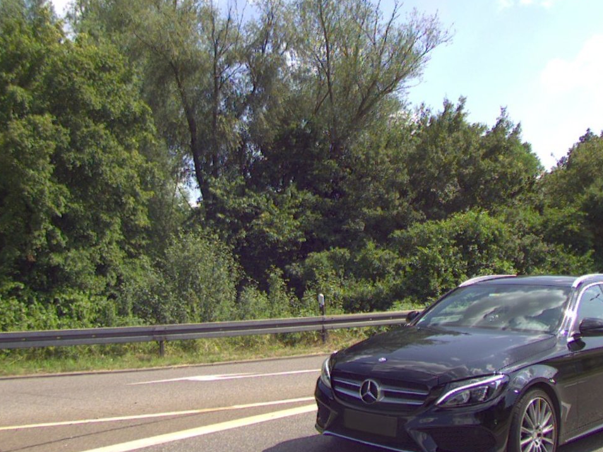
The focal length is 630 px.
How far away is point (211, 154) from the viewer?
102 feet

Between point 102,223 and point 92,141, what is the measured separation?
5.19 m

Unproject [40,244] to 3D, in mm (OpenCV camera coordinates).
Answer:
(-8081, 546, 18644)

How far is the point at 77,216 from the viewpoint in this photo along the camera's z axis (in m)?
21.3

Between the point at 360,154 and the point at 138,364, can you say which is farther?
the point at 360,154

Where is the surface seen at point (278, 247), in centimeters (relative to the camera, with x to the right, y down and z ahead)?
(-118, 104, 3065)

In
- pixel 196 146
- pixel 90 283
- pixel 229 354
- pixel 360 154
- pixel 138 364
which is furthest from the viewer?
pixel 196 146

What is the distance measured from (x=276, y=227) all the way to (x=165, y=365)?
1686 centimetres

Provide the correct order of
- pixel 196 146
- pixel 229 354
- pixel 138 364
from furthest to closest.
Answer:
pixel 196 146 > pixel 229 354 > pixel 138 364

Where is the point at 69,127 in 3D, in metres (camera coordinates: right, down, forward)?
(-7.30, -2.99, 19.26)

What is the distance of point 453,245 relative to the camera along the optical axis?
2547cm

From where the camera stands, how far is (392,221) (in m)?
26.9

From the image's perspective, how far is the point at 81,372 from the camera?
11.2 meters

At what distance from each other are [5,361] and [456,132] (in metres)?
25.0

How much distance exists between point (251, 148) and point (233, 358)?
22.2m

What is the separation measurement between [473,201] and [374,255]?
829 cm

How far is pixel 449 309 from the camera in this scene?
21.1ft

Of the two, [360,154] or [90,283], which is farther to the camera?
[360,154]

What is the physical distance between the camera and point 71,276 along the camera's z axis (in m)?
19.6

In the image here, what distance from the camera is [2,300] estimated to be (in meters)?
17.5

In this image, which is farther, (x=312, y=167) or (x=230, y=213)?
(x=312, y=167)

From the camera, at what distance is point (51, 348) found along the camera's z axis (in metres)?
12.3

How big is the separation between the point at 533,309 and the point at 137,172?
16.2 meters
